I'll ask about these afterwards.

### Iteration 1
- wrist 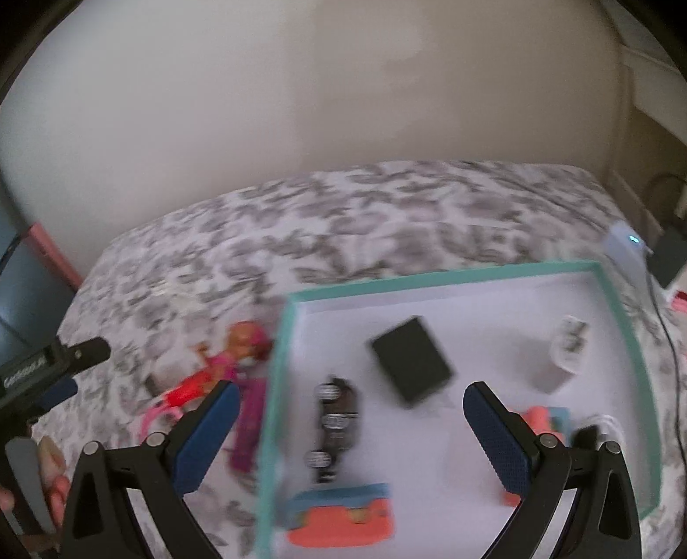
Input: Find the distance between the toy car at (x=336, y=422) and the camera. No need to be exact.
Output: Estimated at 15 centimeters.
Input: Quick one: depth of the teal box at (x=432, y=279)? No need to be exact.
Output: 20 centimeters, roughly.

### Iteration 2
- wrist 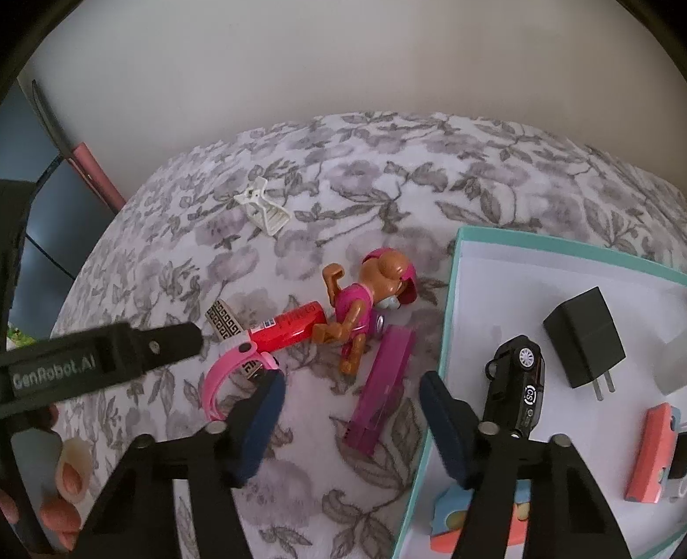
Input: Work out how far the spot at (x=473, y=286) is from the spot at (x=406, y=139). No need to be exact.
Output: It's about 22 centimeters.
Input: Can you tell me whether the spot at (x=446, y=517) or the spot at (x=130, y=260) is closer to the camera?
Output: It looks like the spot at (x=446, y=517) is nearer.

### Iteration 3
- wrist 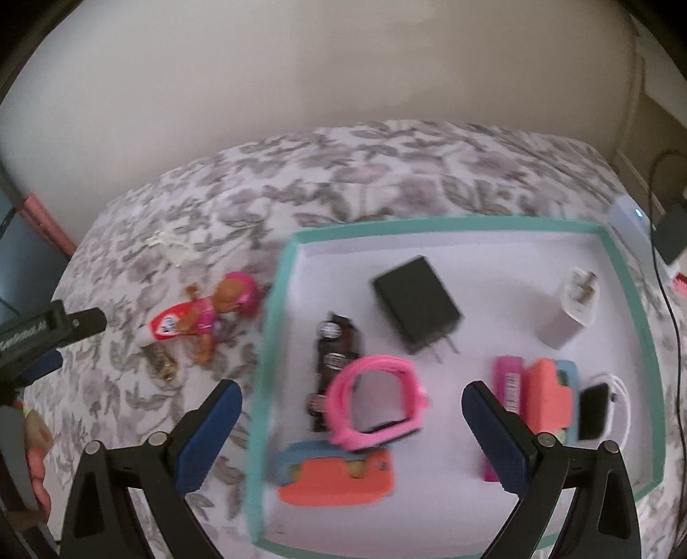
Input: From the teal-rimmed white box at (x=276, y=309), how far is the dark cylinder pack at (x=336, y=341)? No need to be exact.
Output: Close to 5 centimeters.
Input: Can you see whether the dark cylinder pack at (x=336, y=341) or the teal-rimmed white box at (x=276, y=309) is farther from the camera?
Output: The teal-rimmed white box is farther.
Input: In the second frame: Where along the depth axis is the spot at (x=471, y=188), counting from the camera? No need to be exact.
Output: The spot at (x=471, y=188) sits about 22 centimeters away.
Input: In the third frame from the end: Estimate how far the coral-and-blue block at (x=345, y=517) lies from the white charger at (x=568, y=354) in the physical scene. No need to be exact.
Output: My estimate is 17 centimeters.
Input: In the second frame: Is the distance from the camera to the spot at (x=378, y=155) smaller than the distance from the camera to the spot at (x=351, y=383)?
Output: no
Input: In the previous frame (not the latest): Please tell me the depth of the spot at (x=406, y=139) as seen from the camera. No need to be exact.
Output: I'd say 30 centimeters.
